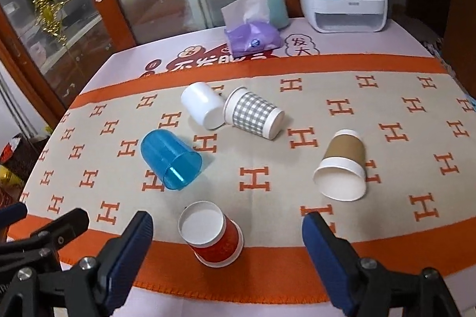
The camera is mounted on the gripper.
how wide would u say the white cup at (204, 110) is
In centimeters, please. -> 6.3 cm
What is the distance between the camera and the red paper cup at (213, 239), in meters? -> 0.237 m
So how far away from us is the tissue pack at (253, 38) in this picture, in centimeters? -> 55.6 cm
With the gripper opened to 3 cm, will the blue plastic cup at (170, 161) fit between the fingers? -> no
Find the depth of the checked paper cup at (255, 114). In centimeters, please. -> 36.7 cm
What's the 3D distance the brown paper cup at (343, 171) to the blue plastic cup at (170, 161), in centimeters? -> 23.6 cm
